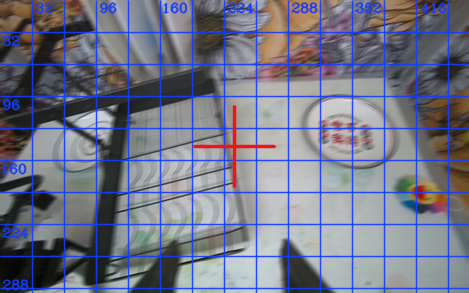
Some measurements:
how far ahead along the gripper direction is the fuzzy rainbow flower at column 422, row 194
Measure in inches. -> Around 7.4 inches
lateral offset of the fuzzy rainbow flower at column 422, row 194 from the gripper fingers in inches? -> Right: 15.0 inches
